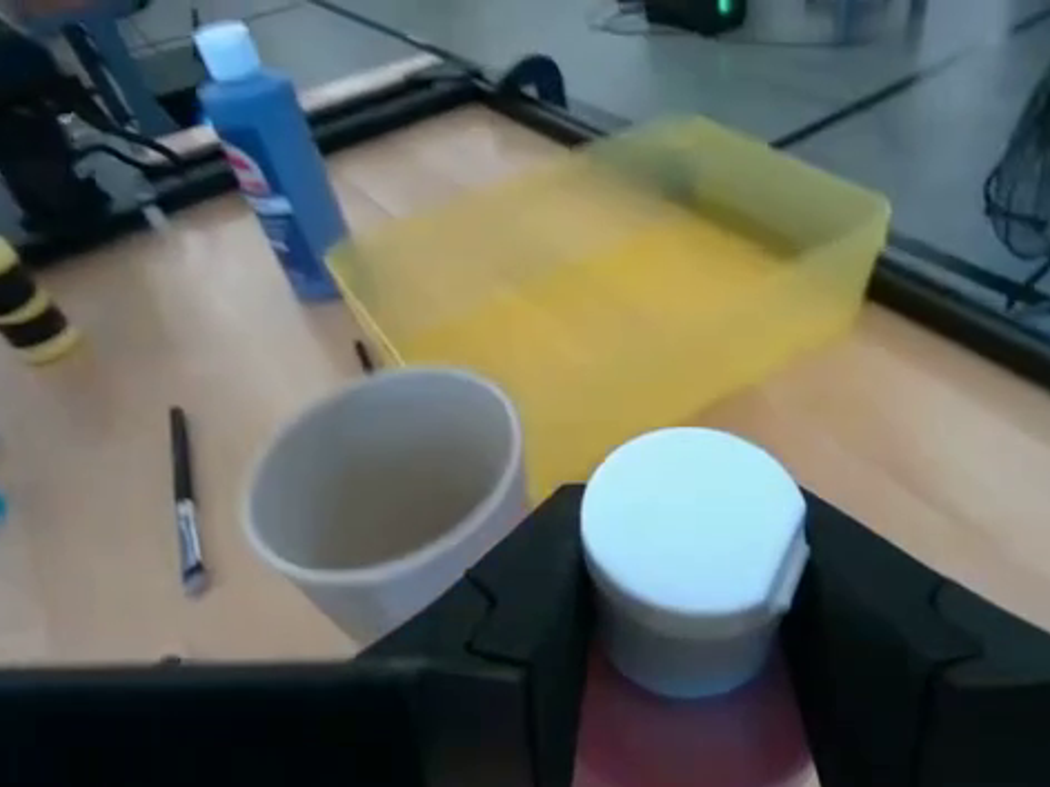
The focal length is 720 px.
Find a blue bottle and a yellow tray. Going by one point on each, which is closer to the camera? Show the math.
Blue bottle: pixel (250, 96), depth: about 39.1 cm
Yellow tray: pixel (639, 274), depth: about 46.3 cm
Compare the depths: 39.1 < 46.3
Answer: blue bottle
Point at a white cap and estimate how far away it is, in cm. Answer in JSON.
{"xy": [225, 36], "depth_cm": 38.3}
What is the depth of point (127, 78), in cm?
162.7
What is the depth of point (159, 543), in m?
0.34
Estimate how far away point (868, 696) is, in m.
0.07
